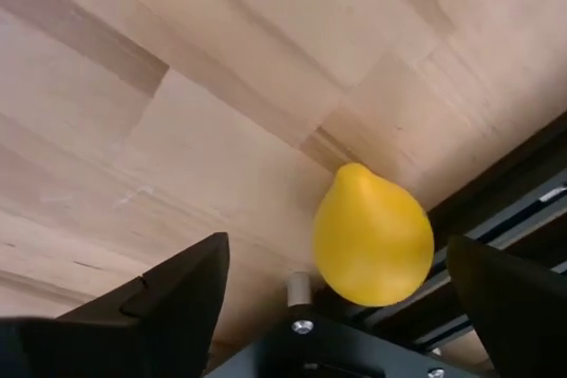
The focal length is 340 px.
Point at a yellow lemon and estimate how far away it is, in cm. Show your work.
Position in the image: (373, 233)
Edges: (317, 213), (428, 270)
Size in the image = √((428 - 317)² + (270 - 213)²) = 125 px
Real size ≈ 4.5 cm
Depth = focal length · real size / size in the image = 340 · 4.5 / 125 = 12.2 cm
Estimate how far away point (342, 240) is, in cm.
11.8
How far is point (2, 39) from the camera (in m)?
0.097
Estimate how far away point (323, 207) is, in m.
0.126
